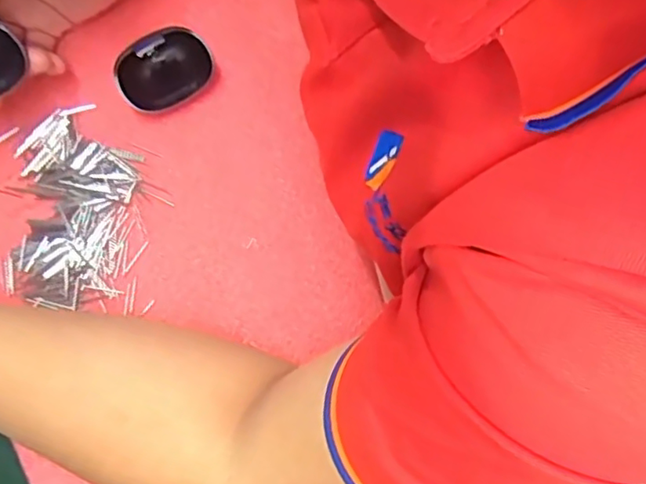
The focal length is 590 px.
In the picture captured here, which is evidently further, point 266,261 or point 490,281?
point 266,261

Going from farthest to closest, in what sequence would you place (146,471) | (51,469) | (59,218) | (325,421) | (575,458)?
(59,218) → (51,469) → (146,471) → (325,421) → (575,458)

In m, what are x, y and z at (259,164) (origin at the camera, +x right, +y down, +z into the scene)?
(-0.036, -0.045, 0.391)

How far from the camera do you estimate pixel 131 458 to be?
0.896 ft

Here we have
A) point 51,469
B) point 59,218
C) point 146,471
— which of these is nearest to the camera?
point 146,471

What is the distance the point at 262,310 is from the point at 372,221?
0.438 ft

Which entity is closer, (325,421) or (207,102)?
(325,421)

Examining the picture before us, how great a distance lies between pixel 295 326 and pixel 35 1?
24.0 centimetres

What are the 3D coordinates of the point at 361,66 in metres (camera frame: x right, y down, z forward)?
(0.020, -0.076, 0.281)

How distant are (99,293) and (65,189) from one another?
0.07 m

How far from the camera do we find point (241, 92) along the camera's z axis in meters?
0.41

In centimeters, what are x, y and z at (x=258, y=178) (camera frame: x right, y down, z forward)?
(-3.7, -3.6, 38.7)

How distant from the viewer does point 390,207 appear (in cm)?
23.2

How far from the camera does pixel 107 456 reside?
27.7 centimetres

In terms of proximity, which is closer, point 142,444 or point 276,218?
point 142,444

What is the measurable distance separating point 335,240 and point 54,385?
0.17 meters

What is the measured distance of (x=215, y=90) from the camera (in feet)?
1.34

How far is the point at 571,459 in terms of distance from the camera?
0.466 ft

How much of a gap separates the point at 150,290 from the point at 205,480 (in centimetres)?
13.9

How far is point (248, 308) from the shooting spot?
36.1cm

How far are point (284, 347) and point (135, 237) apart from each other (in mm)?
112

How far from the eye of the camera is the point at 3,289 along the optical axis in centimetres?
37.2

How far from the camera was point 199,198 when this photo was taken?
38.5 centimetres
